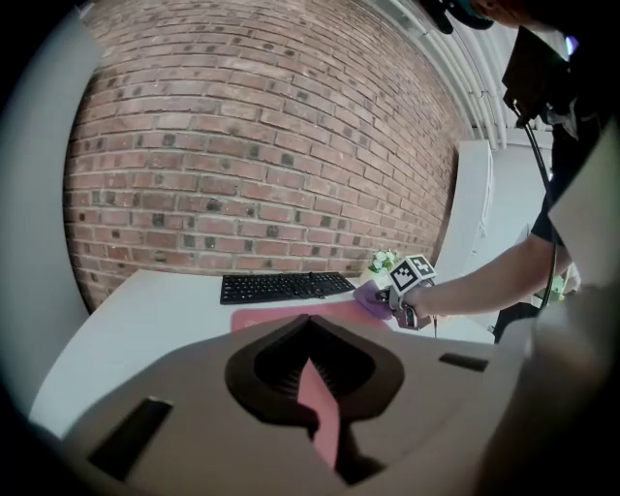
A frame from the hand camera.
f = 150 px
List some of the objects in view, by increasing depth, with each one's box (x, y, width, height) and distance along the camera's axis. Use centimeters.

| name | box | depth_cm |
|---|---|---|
| black keyboard | [220, 272, 135, 32] | 38.3 |
| white flower plant | [368, 250, 33, 25] | 50.9 |

